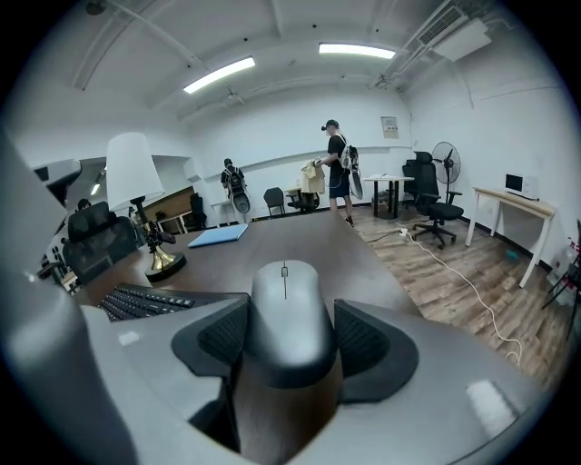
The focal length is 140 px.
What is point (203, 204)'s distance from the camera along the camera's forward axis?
3574 millimetres

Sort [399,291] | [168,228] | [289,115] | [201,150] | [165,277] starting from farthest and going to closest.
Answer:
[168,228]
[201,150]
[289,115]
[165,277]
[399,291]

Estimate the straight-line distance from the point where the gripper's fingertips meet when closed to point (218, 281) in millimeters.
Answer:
210

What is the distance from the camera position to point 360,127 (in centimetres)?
263.7

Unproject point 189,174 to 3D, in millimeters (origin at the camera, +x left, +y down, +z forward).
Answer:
(2789, -1590, 3130)

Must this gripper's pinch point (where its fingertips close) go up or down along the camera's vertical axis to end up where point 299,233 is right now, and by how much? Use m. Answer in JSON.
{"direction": "up", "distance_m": 0.048}

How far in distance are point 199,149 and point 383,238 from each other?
469.0 cm

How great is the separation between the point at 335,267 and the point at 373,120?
4.12 meters

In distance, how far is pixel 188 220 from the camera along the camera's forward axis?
3.48 meters

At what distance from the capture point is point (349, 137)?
109.58 inches

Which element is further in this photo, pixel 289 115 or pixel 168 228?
pixel 168 228

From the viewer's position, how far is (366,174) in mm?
3151

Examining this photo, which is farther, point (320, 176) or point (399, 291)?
point (320, 176)

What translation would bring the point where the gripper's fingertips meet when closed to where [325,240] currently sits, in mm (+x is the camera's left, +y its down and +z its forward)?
(-100, -32, 250)

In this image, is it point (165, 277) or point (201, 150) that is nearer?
point (165, 277)

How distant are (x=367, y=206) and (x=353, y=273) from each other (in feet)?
12.62

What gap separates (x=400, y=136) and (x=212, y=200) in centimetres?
548.2

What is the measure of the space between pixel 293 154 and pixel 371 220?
7.620 feet

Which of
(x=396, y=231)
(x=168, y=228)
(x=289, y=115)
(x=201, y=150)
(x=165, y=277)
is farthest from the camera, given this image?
(x=168, y=228)

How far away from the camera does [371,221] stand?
2.42 meters

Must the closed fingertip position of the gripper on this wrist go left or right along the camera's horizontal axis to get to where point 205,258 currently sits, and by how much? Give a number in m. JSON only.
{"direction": "left", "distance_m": 0.240}

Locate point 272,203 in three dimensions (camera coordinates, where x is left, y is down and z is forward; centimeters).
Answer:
(41.1, -66.9, 317.2)

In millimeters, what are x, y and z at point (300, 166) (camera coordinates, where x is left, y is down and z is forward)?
(-268, -1648, 3243)

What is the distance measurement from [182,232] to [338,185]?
16.996 ft

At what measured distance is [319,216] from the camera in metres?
0.56

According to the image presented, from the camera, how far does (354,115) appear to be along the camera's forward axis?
2522 mm

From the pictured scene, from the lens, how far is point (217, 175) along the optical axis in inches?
132.97
